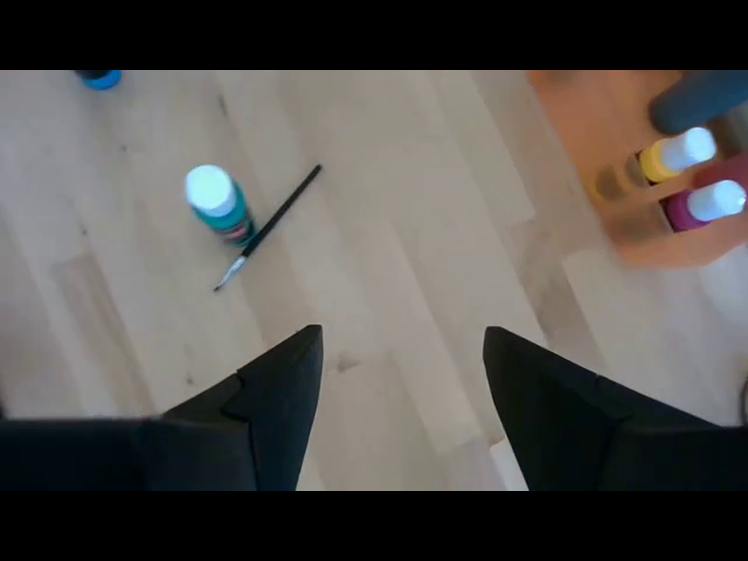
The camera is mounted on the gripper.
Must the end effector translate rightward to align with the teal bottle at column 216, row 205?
nope
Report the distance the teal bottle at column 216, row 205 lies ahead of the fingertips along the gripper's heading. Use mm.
130 millimetres
